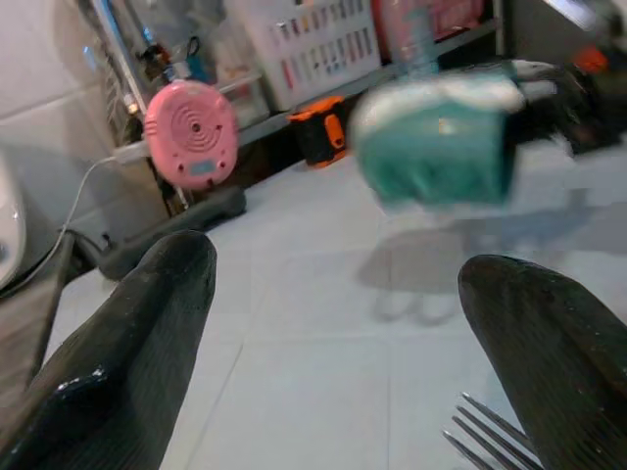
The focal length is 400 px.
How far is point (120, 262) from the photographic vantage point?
469 millimetres

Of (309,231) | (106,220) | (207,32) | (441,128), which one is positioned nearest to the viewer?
(441,128)

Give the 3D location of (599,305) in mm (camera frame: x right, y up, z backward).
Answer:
(49, -12, -67)

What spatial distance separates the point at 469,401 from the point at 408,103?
0.163m

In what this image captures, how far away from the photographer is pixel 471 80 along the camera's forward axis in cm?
22.0

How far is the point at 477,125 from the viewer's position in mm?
207

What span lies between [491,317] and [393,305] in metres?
0.176

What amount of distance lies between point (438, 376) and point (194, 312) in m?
0.155

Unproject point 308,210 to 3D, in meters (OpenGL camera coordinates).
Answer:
(-0.008, 0.029, -0.470)

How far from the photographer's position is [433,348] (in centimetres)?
21.7

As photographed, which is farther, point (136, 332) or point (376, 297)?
point (376, 297)

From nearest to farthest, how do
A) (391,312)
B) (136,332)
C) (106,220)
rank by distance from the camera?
(136,332), (391,312), (106,220)

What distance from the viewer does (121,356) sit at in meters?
0.057

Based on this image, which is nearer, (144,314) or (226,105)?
(144,314)

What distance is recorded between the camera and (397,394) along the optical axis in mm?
199

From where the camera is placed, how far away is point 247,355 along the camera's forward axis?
0.268 m

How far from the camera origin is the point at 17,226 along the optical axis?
0.578 m

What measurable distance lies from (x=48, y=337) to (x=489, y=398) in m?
0.446

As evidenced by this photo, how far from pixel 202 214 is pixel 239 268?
0.156m

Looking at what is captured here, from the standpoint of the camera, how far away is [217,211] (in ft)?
1.715

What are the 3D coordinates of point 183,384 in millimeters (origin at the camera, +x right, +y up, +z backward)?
(-27, -31, -79)

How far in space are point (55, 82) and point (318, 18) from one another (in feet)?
1.801

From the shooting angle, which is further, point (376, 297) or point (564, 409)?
point (376, 297)
